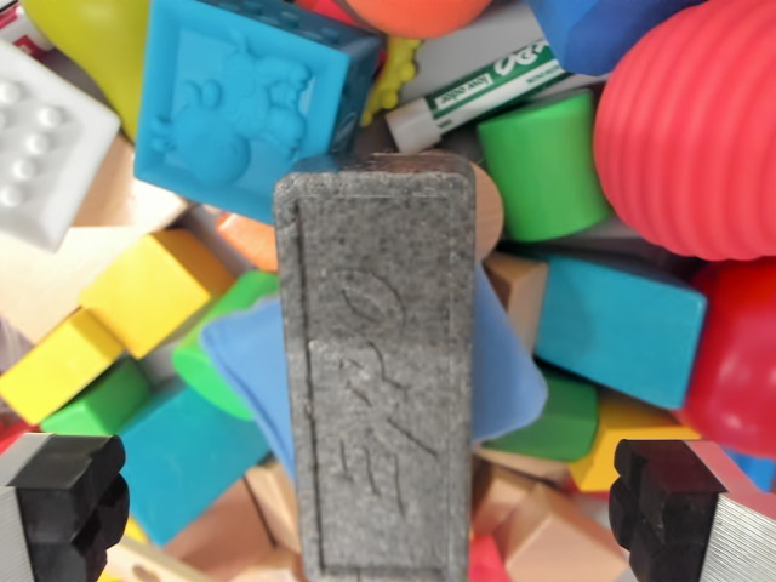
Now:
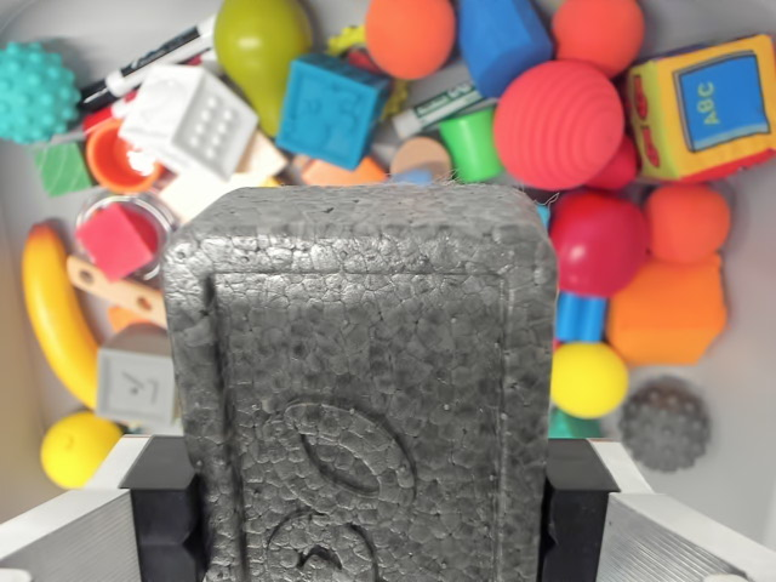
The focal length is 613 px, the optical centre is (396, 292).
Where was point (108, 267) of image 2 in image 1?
out of view
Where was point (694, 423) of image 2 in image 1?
out of view
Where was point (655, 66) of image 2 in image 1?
out of view
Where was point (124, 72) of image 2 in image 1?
out of view
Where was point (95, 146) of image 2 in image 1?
out of view
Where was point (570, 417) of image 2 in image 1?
out of view
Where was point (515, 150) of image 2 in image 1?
[655, 185]
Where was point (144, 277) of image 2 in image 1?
out of view
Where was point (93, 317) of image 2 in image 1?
out of view
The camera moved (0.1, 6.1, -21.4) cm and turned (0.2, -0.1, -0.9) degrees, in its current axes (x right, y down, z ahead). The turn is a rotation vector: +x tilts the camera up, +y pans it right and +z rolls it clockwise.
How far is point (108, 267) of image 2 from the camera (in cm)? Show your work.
Match in image 1: out of view, so can't triangulate
Depth ≈ 46.0 cm
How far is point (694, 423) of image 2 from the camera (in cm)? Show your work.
Match in image 1: out of view, so can't triangulate
Depth ≈ 48.9 cm
